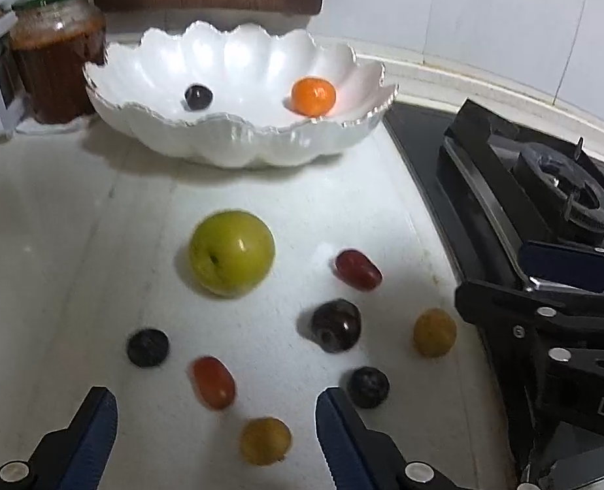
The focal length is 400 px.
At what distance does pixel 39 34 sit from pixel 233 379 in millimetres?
351

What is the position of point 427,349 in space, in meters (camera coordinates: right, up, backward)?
(0.073, -0.056, -0.214)

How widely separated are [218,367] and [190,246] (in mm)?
69

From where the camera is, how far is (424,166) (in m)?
0.372

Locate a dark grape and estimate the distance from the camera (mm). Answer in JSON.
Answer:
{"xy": [199, 96], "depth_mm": 368}

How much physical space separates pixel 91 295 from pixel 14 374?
0.068 meters

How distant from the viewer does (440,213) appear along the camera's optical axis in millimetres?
322

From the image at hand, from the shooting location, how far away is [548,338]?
0.115 m

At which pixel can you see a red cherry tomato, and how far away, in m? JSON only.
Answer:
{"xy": [212, 381], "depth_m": 0.177}

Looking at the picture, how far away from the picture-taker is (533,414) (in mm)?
194

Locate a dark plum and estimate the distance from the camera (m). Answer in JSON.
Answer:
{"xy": [336, 326], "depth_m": 0.205}

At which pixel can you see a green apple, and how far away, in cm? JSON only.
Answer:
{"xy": [232, 253], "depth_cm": 20.6}

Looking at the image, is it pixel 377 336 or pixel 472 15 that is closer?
pixel 377 336

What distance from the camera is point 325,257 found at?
267mm

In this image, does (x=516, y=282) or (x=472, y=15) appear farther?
(x=472, y=15)

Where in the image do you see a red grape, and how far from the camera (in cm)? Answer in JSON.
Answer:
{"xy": [358, 269], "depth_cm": 24.7}

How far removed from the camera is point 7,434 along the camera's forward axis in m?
0.144

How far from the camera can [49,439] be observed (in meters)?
0.070

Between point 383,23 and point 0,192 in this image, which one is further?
point 383,23

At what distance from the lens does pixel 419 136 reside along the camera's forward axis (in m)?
0.418

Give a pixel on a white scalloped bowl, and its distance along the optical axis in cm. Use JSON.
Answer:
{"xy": [325, 142], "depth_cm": 28.9}

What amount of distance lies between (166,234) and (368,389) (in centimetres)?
16.4

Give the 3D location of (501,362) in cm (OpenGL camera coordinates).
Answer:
(12.6, -6.7, -22.0)
